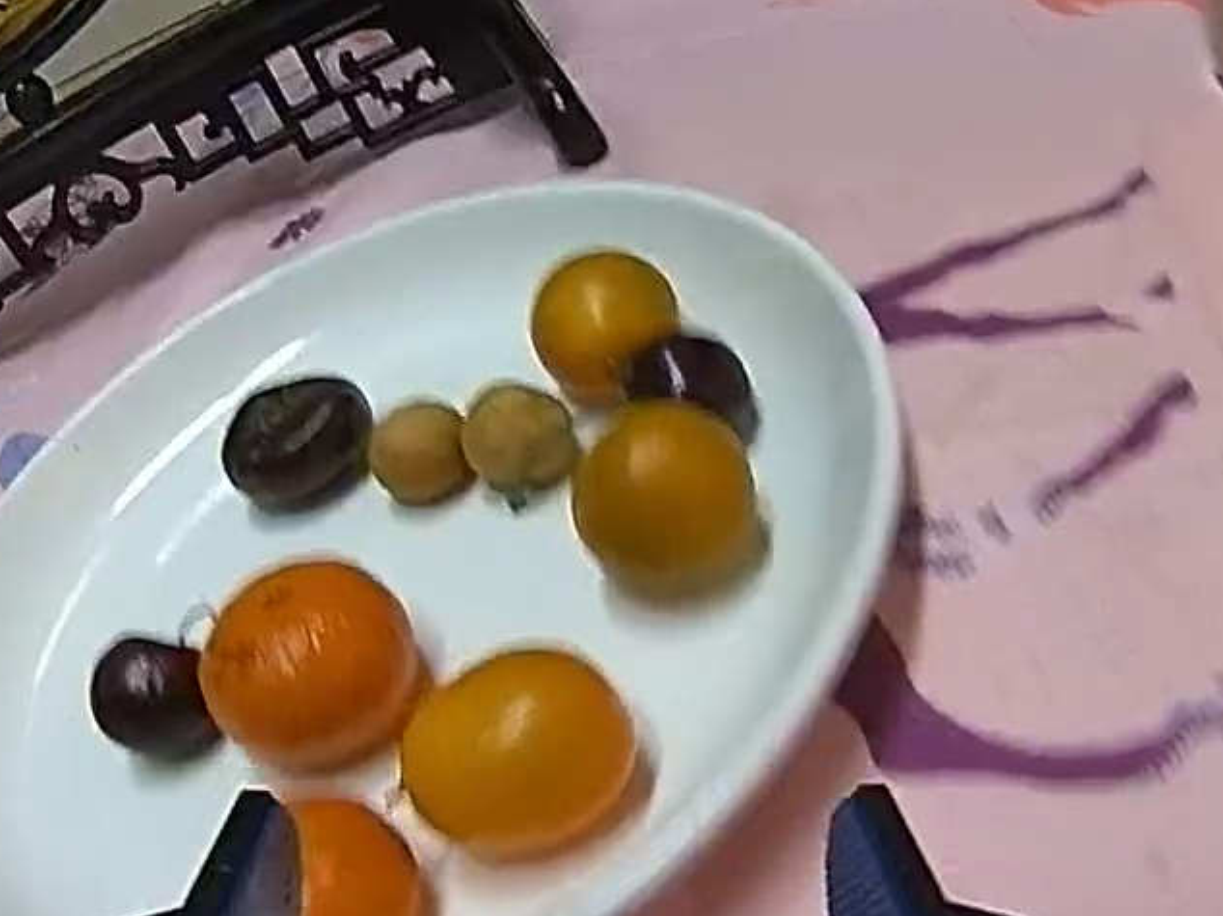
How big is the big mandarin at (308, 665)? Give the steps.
Real size ≈ 4.3 cm
Edge pixels: (264, 576), (359, 766)
Size in pixels = √((359 − 264)² + (766 − 576)²) = 212 px
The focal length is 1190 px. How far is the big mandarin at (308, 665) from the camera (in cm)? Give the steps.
Depth = focal length × real size ÷ size in pixels = 1190 × 4.3 ÷ 212 = 24.1 cm
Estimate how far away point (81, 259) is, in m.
0.536
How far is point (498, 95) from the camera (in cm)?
46.9
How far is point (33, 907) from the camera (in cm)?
23.6
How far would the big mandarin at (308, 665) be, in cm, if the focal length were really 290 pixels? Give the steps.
Depth = focal length × real size ÷ size in pixels = 290 × 4.3 ÷ 212 = 5.9 cm
